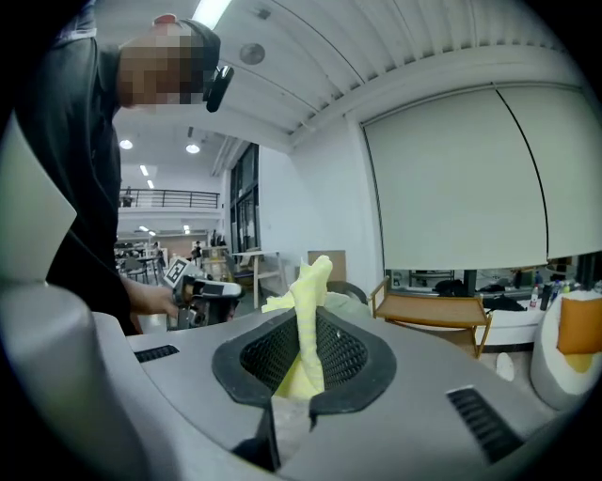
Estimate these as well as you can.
Need to know how much deeper the surface at (269,229) is than the surface at (307,143).
1) 0.49m
2) 1.34m
3) 0.81m
4) 0.30m
3

At what distance from the camera does the surface at (262,354) appear?
1) 0.04m
2) 0.06m
3) 0.14m
4) 0.09m
2

Along the viewing direction, how far away is the surface at (282,242)?
1) 0.31m
2) 0.61m
3) 2.45m
4) 1.22m
3

How much farther off is the surface at (326,241) than the surface at (367,170)?
1) 0.23m
2) 0.64m
3) 0.38m
3

is the surface at (413,239) further away than 0.8m from cam
1) No
2) Yes
2

